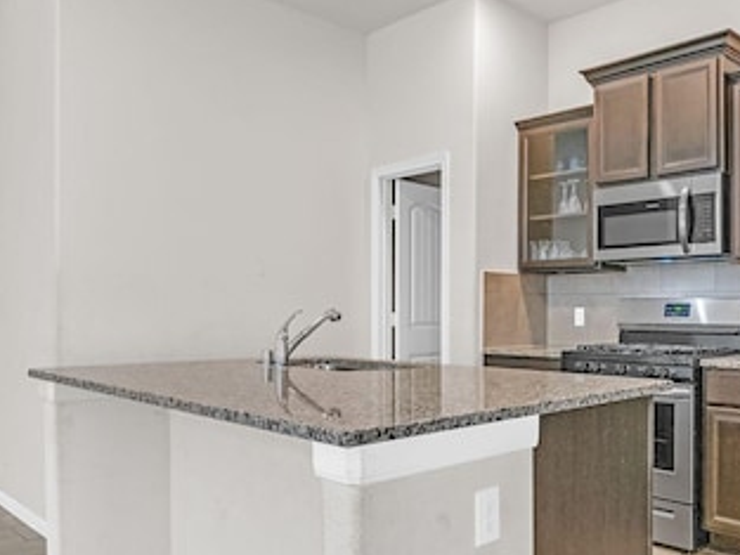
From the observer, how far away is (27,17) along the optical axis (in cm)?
412

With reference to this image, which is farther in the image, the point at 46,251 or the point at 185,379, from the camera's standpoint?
the point at 46,251

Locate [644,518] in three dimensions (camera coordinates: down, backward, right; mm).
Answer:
(758, -2231, 863)

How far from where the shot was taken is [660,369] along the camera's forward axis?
3.38 meters

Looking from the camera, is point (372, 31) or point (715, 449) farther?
point (372, 31)

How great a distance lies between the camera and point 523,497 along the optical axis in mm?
1766

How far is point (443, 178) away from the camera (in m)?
4.49

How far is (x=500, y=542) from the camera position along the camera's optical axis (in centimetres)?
170

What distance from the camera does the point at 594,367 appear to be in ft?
11.9

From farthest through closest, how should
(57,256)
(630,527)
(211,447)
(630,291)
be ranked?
(630,291) → (57,256) → (211,447) → (630,527)

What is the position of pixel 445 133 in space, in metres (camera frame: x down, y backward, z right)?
(-0.86, -4.50, 0.47)

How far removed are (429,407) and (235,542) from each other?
1.43 m

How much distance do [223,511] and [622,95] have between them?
2846 millimetres

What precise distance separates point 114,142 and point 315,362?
1459 millimetres

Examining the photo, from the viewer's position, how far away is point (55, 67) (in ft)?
12.0

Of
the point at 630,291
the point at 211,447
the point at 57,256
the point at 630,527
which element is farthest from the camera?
the point at 630,291

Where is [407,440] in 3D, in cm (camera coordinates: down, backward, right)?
(33, -150, 8)

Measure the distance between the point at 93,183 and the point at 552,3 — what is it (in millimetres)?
2760

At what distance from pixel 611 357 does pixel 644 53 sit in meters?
1.71

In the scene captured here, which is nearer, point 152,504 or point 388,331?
point 152,504

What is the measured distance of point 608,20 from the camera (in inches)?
174

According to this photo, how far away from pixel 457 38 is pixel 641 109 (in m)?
1.21

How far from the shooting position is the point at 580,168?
4.31 metres
